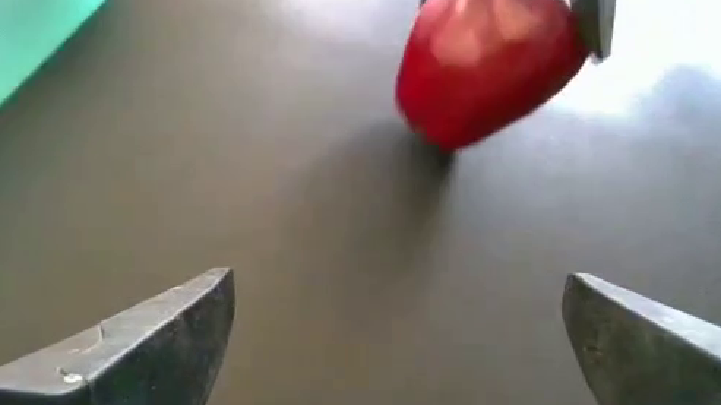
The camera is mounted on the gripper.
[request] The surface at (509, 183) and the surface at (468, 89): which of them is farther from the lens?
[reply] The surface at (509, 183).
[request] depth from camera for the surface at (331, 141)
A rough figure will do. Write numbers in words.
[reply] Twenty-three centimetres.
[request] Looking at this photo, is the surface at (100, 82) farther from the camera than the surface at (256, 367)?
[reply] Yep.
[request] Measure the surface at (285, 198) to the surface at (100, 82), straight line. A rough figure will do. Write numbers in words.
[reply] Eleven centimetres.
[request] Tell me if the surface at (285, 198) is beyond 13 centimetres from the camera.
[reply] Yep.
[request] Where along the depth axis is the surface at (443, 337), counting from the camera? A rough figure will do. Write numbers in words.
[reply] Eighteen centimetres.
